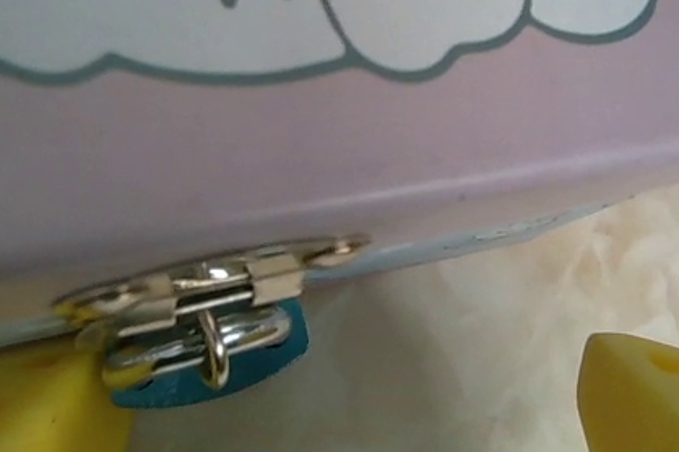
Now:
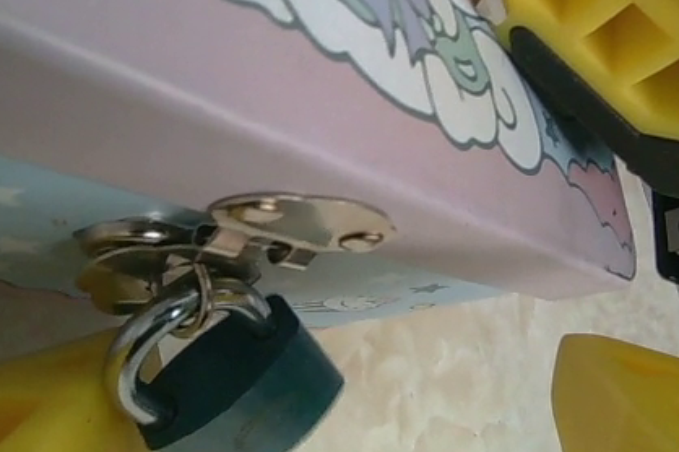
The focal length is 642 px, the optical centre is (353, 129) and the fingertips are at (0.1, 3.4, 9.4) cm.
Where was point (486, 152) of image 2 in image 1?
[497, 51]
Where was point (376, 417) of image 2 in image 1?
[635, 315]
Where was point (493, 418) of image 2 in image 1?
out of view
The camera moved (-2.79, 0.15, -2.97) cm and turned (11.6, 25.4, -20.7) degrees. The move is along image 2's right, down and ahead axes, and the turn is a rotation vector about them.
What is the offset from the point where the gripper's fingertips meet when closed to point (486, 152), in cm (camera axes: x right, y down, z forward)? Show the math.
In image 1: (497, 51)
Lens distortion: small
Corrected for the turn = (497, 51) rotated by (-11.6, -25.4, 20.7) degrees = (207, 185)
Disparity in x = 207 - 486 = -279 px
Pixels from centre = 207 - 353 = -146 px
Depth = (focal length * move right - pixels from centre * move ahead) / disparity = (642 * (-2.79) - (-146) * (-2.97)) / (-279) = (-1791.18 - 433.62) / (-279) = -2224.8 / (-279) = 8.0 cm
Right of the camera = (x - centre x) * depth / focal length = (486 - 353) * 8.0 / 642 = 1.7 cm
Down from the camera = (y - centre y) * depth / focal length = (152 - 129) * 8.0 / 642 = 0.3 cm
From the fingertips = (right, down, depth) - fingertips = (1.7, 0.3, 8.0) - (0.1, 3.4, 9.4) = (1.6, -3.1, -1.4) cm
Between the fingers? no
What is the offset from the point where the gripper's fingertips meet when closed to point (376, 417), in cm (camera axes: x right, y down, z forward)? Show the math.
In image 1: (635, 315)
Lens distortion: small
Corrected for the turn = (635, 315) rotated by (-11.6, -25.4, 20.7) degrees = (242, 489)
Disparity in x = 242 - 376 = -134 px
Pixels from centre = 242 - 353 = -111 px
Depth = (focal length * move right - pixels from centre * move ahead) / disparity = (642 * (-2.79) - (-111) * (-2.97)) / (-134) = (-1791.18 - 329.67) / (-134) = -2120.85 / (-134) = 15.8 cm
Right of the camera = (x - centre x) * depth / focal length = (376 - 353) * 15.8 / 642 = 0.6 cm
Down from the camera = (y - centre y) * depth / focal length = (417 - 129) * 15.8 / 642 = 7.1 cm
From the fingertips = (right, down, depth) - fingertips = (0.6, 7.1, 15.8) - (0.1, 3.4, 9.4) = (0.5, 3.7, 6.4) cm
Between the fingers? no
